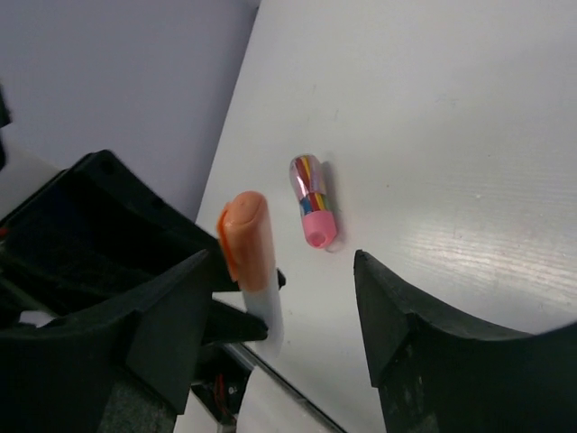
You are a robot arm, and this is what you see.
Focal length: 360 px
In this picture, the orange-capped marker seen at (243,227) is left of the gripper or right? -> left
